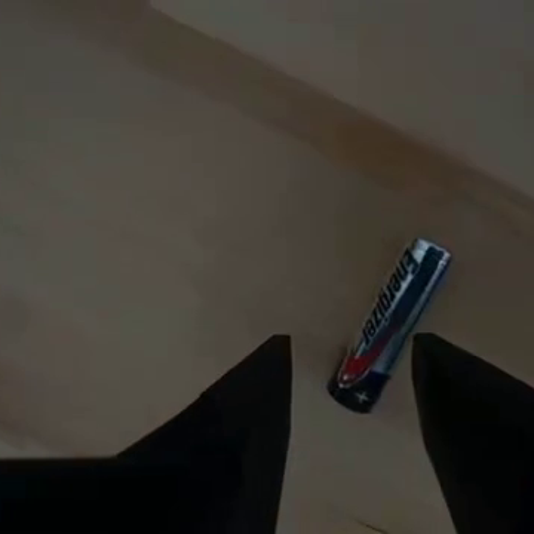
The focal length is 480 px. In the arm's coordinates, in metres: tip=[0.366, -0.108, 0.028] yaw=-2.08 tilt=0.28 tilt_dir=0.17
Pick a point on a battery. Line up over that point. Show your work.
Battery: pixel (364, 371)
Spot straight below the gripper: (366, 328)
Gap right in the picture ~ -0.001 m
Gap up in the picture ~ -0.013 m
Picture right, in the arm's axes = (cos(yaw), sin(yaw)) = (cos(-2.08), sin(-2.08)) = (-0.487, -0.873)
Picture up, in the arm's axes = (-sin(yaw), cos(yaw)) = (0.873, -0.487)
Move = gap right * picture right + gap up * picture up = -0.001 * (-0.487, -0.873) + (-0.013) * (0.873, -0.487) = (-0.011, 0.007) m
Goal = tip + move = (0.366, -0.108) + (-0.011, 0.007) = (0.355, -0.101) m
Distance to move = sqrt((-0.011)**2 + 0.007**2) = 0.013 m
Already lined up (within 0.02 m)? 0.013 < 0.02, so yes
